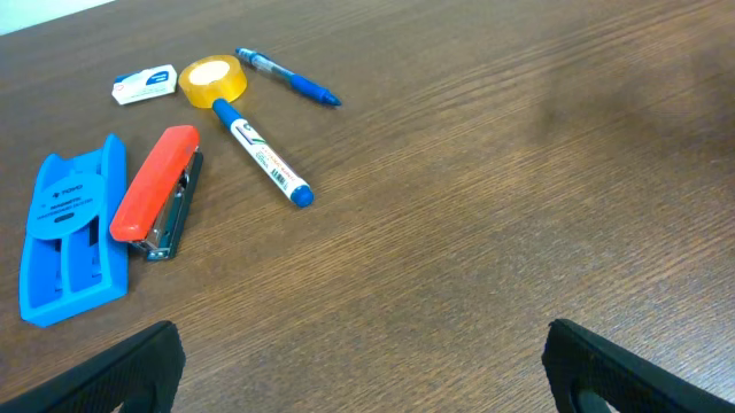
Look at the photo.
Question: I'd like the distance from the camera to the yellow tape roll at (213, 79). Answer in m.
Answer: About 0.320 m.

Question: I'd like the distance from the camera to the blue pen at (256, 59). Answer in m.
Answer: About 0.351 m.

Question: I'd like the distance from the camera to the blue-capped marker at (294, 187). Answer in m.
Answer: About 0.249 m.

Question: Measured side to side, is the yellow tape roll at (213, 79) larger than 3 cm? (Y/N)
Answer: Y.

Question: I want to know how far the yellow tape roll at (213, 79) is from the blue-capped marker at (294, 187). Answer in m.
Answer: Best guess: 0.148 m.

